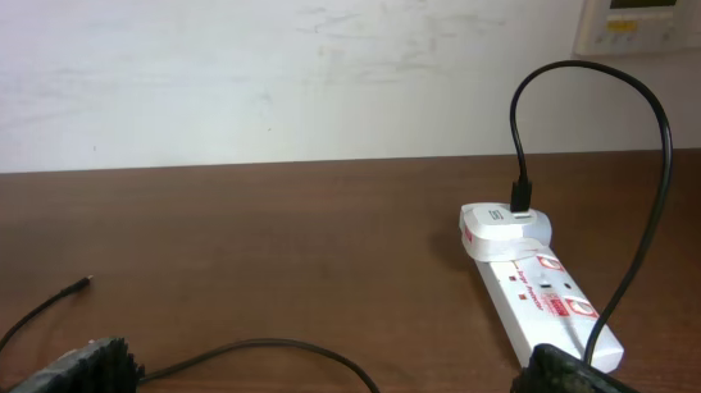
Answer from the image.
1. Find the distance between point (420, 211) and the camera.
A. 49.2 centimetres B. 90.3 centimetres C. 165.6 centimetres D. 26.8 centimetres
A. 49.2 centimetres
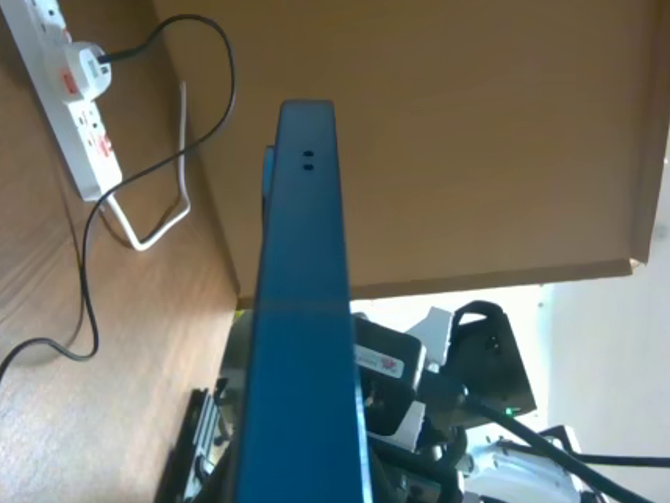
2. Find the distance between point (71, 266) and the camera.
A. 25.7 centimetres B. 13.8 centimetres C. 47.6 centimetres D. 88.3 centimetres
C. 47.6 centimetres
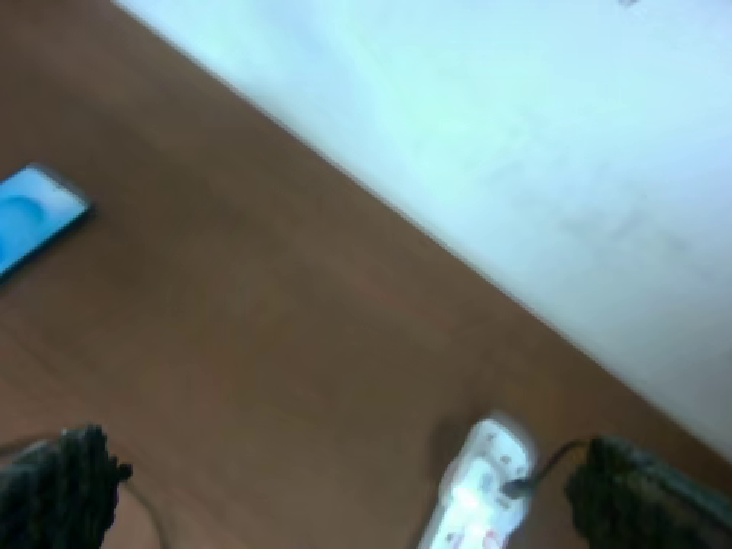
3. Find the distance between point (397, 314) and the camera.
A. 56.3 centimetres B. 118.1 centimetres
A. 56.3 centimetres
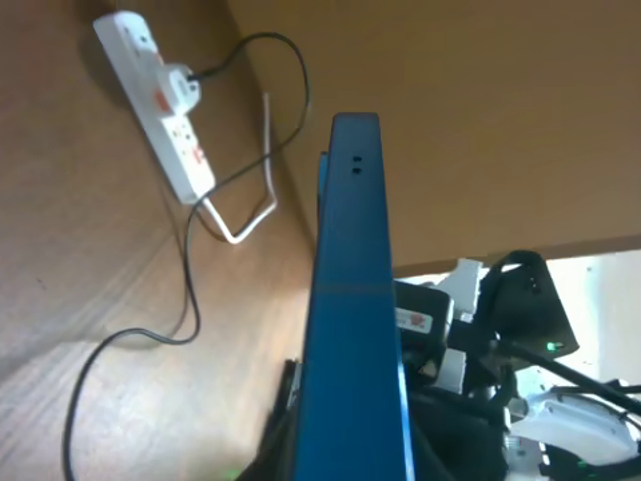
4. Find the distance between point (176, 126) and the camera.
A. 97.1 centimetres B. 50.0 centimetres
B. 50.0 centimetres
